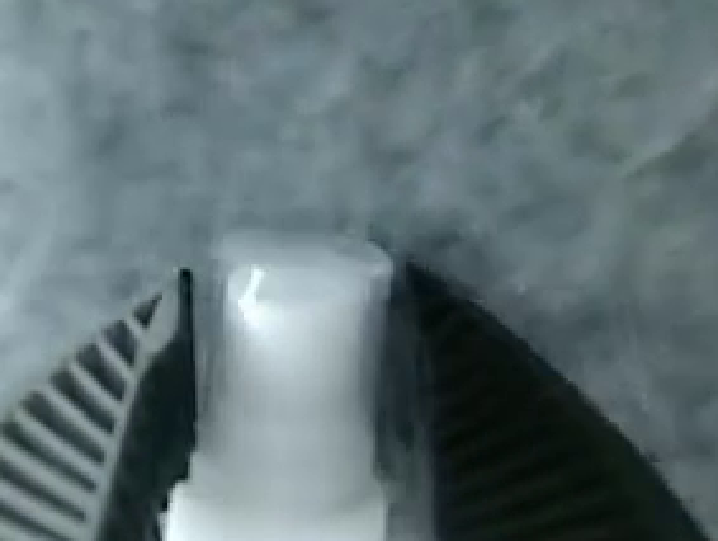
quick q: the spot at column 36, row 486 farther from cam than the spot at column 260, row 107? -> nope
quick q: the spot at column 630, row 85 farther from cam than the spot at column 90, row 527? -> yep
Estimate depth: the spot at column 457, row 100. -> ~0.122 meters
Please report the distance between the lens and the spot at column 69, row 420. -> ~0.106 meters
